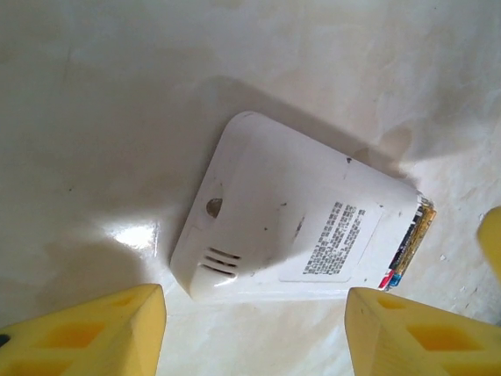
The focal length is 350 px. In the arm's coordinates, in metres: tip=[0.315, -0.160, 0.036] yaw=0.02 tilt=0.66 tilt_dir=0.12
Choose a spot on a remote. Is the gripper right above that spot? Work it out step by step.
Remote: pixel (303, 218)
Spot straight below the gripper: (245, 293)
Error right in the image ~ 0.019 m
Error up in the image ~ 0.018 m
Image right, in the arm's axes = (cos(yaw), sin(yaw)) = (cos(0.02), sin(0.02)) = (1.000, 0.020)
Image up, in the arm's axes = (-sin(yaw), cos(yaw)) = (-0.020, 1.000)
Move = error right * image right + error up * image up = 0.019 * (1.000, 0.020) + 0.018 * (-0.020, 1.000) = (0.019, 0.018) m
New position = tip + move = (0.315, -0.160) + (0.019, 0.018) = (0.334, -0.142) m
Length of the move = sqrt(0.019**2 + 0.018**2) = 0.026 m
Lined up (within 0.02 m)? 0.026 >= 0.02, so no
